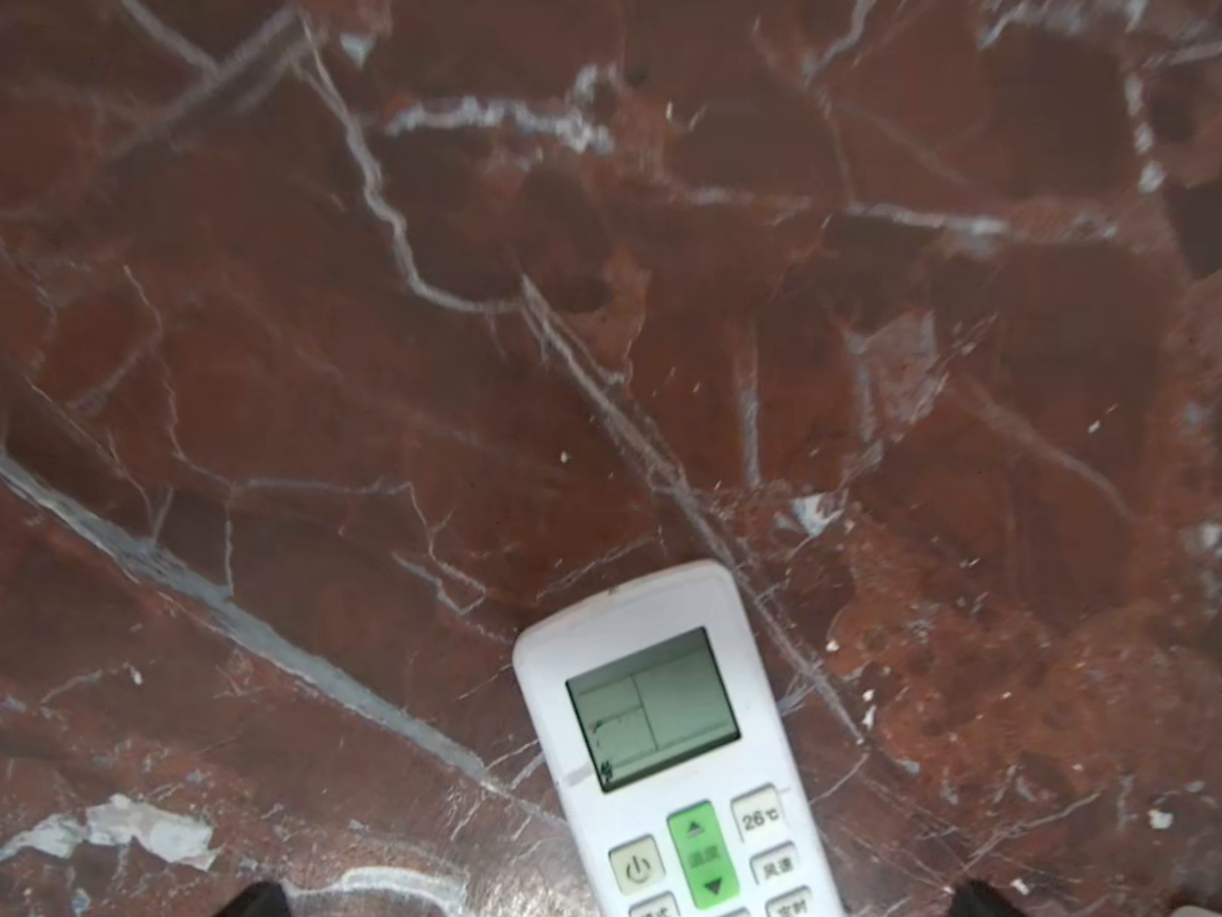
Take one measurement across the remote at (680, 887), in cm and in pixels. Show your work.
Physical size ~ 5.4 cm
Edge pixels: (601, 914), (819, 840)
Size in the image = sqrt((819 - 601)**2 + (914 - 840)**2) = 230 px
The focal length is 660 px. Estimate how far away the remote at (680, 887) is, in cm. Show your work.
Depth = focal length * physical size / size in the image = 660 * 5.4 / 230 = 15.5 cm
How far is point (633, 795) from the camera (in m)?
0.16
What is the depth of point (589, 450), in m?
0.17
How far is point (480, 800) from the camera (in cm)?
17.0
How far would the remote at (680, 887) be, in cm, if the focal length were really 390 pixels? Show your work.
Depth = focal length * physical size / size in the image = 390 * 5.4 / 230 = 9.2 cm
